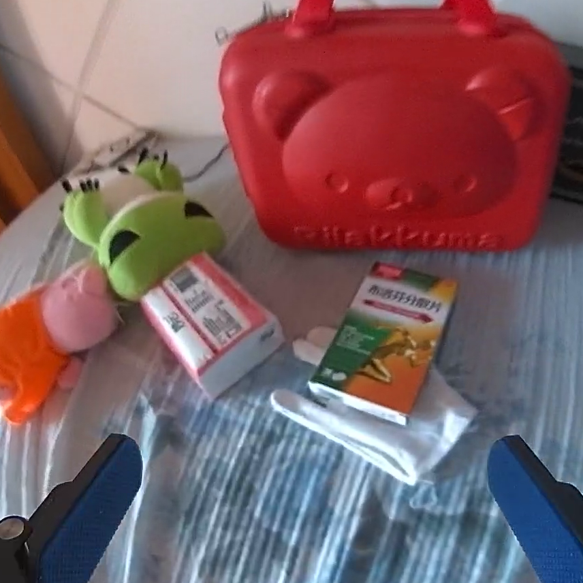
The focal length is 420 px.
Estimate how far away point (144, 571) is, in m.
0.258
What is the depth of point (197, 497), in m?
0.291
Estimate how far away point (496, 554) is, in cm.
23.7
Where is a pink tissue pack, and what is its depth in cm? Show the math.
Pixel: (208, 321)
Opposite edges: (172, 353), (248, 293)
Span in pixels = √((248 − 172)² + (353 − 293)²) = 97 px
Real span ≈ 7.9 cm
Depth = focal length × real span / span in pixels = 420 × 7.9 / 97 = 34.2 cm
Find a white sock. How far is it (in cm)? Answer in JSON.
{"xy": [379, 430], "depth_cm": 29.8}
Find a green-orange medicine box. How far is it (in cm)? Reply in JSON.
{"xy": [385, 348], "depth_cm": 32.0}
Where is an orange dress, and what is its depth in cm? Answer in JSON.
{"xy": [45, 334], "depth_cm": 33.6}
